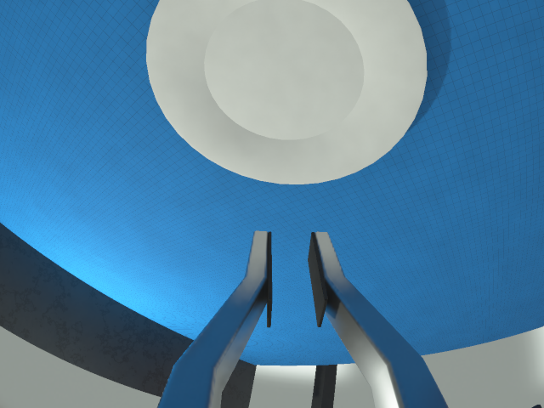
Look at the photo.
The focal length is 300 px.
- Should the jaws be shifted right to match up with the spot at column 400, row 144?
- Yes.
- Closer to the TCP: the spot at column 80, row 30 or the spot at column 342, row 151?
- The spot at column 342, row 151.
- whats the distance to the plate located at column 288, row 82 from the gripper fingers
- 6.9 inches.
